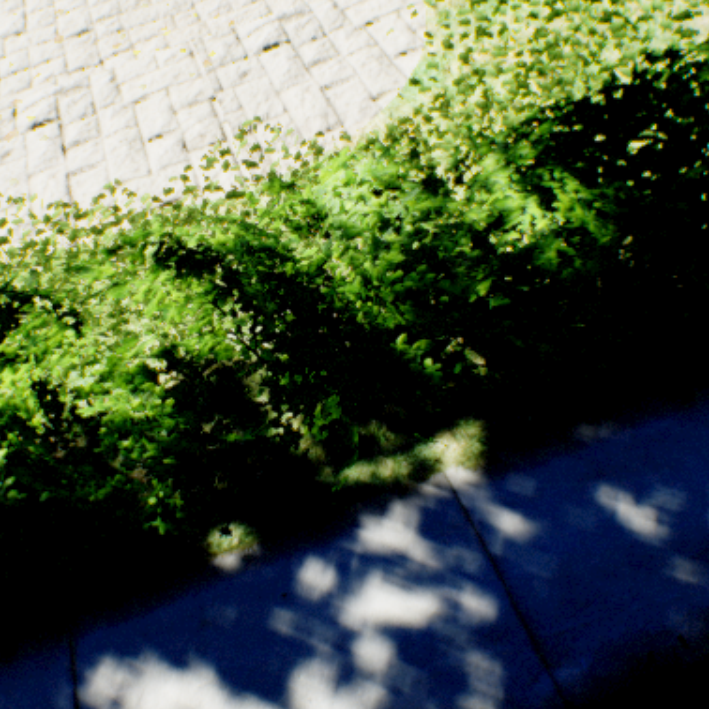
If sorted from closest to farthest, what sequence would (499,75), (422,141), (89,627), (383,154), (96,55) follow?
(383,154)
(89,627)
(422,141)
(499,75)
(96,55)

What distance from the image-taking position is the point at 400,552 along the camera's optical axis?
334 cm

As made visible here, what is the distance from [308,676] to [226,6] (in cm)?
661

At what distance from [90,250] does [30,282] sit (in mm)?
2072

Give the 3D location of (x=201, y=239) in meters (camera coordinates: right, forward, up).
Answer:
(-0.78, 2.92, 0.59)

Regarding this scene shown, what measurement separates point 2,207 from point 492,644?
507cm

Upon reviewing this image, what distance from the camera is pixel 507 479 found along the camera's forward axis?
3.51 metres

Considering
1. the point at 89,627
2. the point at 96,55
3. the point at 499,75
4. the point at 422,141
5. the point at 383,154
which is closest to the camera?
the point at 383,154

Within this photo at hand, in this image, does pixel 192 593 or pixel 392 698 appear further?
pixel 192 593

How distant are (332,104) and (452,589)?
4179 millimetres

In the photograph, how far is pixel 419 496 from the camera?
3483 mm

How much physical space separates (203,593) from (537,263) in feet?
7.82

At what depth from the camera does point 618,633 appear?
313 cm

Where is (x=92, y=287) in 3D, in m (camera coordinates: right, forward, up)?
(-2.07, 4.46, 0.53)

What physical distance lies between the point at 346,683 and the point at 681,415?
2319 mm

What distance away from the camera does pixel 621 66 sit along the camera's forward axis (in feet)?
17.5

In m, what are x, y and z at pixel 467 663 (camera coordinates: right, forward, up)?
(0.51, 3.08, -1.45)

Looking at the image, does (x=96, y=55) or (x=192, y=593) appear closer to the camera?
(x=192, y=593)

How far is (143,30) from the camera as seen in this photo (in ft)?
20.7

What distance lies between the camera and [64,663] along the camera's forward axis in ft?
10.2

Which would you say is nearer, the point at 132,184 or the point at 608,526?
the point at 608,526

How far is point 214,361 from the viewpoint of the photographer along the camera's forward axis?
13.3 feet

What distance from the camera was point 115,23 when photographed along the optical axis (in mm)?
6463
